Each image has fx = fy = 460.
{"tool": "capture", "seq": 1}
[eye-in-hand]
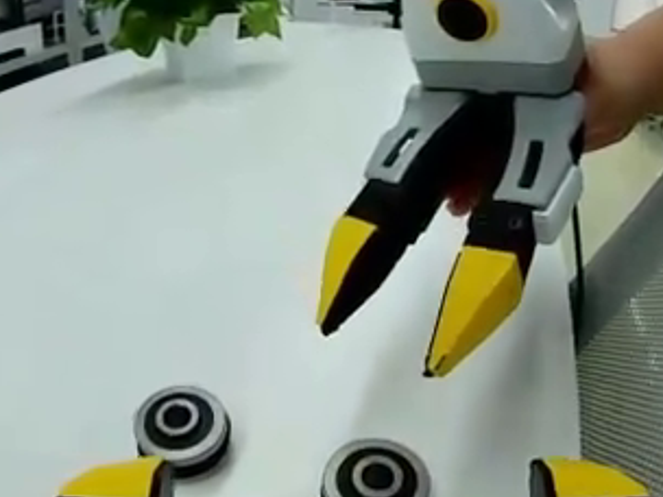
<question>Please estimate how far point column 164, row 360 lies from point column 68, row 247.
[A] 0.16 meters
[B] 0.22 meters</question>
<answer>A</answer>
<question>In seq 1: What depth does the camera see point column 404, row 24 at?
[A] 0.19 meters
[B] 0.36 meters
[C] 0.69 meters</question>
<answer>A</answer>
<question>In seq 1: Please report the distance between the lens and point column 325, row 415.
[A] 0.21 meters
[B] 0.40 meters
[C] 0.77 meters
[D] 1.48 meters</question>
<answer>A</answer>
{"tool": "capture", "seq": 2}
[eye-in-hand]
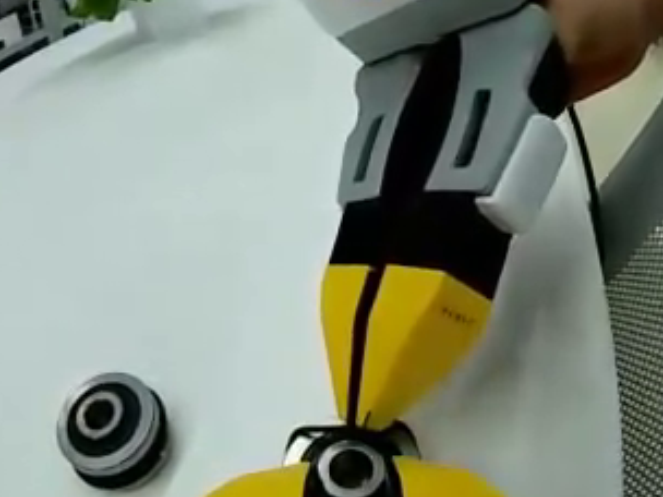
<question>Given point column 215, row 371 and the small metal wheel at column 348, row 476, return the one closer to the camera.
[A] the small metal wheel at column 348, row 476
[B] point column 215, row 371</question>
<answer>A</answer>
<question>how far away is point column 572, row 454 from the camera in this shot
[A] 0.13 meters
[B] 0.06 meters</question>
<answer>A</answer>
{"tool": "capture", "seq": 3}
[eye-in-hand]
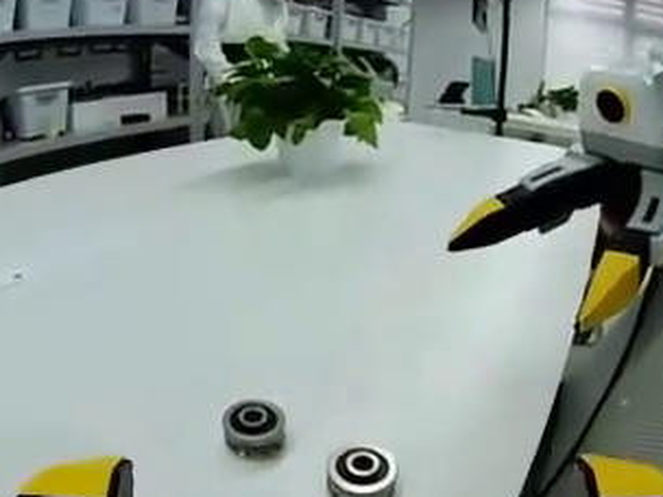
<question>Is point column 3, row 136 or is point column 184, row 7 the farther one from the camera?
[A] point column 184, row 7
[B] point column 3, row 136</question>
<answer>A</answer>
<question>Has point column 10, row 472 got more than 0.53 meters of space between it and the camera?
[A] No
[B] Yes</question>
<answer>A</answer>
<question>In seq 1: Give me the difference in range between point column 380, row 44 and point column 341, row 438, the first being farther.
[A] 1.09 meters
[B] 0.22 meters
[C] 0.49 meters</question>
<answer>A</answer>
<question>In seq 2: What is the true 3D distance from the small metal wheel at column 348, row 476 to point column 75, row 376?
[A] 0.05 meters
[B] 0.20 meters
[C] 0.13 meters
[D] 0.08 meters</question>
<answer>C</answer>
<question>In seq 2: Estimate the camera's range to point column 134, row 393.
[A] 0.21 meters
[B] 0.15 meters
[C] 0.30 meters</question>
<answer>B</answer>
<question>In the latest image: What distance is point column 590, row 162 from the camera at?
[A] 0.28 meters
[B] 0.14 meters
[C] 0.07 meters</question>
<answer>A</answer>
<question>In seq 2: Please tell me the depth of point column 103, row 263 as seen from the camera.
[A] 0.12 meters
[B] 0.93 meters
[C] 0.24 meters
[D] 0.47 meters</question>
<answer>C</answer>
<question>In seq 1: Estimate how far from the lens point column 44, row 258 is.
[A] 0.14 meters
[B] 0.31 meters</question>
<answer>B</answer>
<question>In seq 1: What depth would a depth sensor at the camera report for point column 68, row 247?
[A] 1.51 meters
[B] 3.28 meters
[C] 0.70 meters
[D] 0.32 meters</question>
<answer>D</answer>
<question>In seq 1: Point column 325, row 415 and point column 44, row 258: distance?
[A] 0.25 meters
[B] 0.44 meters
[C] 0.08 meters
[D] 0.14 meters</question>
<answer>A</answer>
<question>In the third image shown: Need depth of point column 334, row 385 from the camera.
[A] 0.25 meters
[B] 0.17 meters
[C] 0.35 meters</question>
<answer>C</answer>
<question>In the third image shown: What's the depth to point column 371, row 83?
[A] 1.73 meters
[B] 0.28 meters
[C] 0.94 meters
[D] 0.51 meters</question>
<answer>C</answer>
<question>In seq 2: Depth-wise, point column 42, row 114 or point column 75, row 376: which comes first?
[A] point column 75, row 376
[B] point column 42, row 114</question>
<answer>A</answer>
